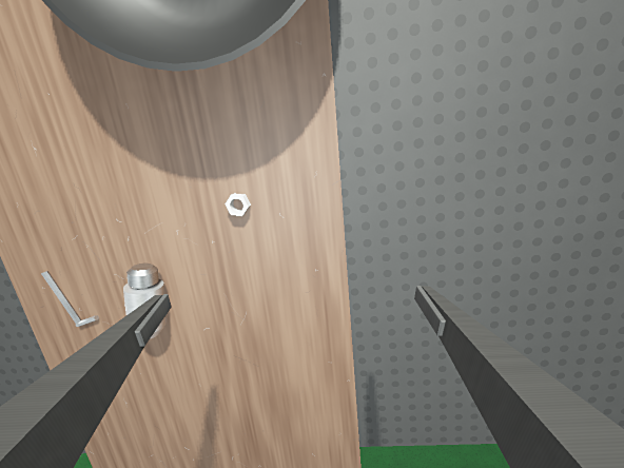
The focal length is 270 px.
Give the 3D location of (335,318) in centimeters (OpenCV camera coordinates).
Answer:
(1.8, 6.2, 19.4)

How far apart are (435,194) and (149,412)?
292mm

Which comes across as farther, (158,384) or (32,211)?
(158,384)

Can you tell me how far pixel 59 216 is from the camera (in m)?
0.187

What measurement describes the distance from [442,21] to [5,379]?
0.432 meters

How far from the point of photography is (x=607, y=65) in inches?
5.67

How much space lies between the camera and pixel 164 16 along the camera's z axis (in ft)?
0.468

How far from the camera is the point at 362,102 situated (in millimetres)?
156

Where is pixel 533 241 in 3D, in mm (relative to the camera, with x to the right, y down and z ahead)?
(141, 5, 171)

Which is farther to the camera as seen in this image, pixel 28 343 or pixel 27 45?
pixel 28 343

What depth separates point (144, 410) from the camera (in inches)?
9.13

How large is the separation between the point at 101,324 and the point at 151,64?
0.646 feet

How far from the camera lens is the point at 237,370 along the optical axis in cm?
21.3

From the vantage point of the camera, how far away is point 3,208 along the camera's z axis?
188mm

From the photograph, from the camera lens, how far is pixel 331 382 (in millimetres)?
210

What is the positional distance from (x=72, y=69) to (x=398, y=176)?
20.9cm

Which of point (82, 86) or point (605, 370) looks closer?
point (82, 86)
